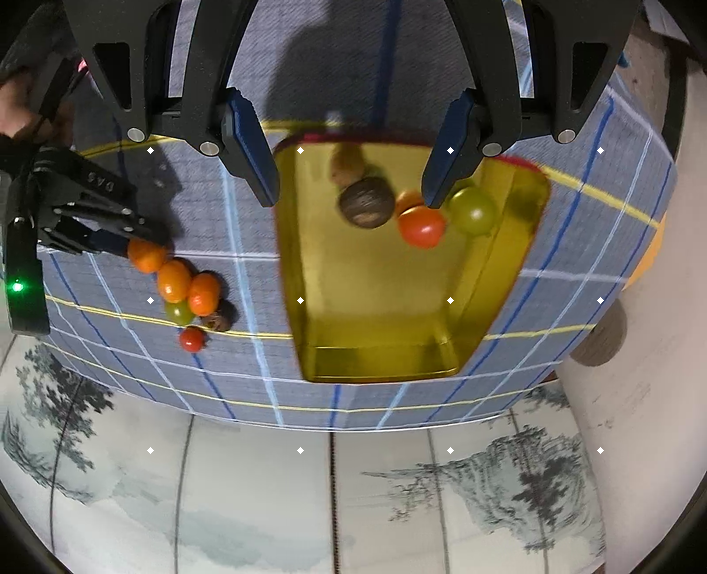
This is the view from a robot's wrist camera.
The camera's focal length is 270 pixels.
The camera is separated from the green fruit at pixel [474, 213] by 7 in.
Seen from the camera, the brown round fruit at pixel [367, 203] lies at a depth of 7 in.
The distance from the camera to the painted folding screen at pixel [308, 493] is 25 in.
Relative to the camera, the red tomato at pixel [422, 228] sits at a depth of 7 in.
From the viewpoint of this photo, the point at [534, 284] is 10 in away.
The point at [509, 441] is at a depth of 39 in.
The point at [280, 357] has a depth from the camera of 13 in.
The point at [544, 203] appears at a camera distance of 6 in.
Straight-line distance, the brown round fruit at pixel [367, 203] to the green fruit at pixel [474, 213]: 3 in.
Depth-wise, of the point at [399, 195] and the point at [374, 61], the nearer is the point at [374, 61].
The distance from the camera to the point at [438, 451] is 37 in.
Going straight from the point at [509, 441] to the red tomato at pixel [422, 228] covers 54 in.
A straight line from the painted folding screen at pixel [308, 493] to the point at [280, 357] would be 26 in long.
